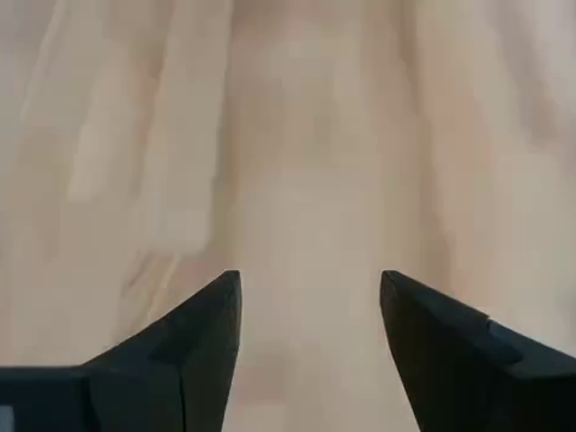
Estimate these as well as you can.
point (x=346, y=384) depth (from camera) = 20 cm
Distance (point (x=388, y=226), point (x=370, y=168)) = 4 cm
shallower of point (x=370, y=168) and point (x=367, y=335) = point (x=367, y=335)
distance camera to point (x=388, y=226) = 24 cm
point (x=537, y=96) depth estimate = 28 cm
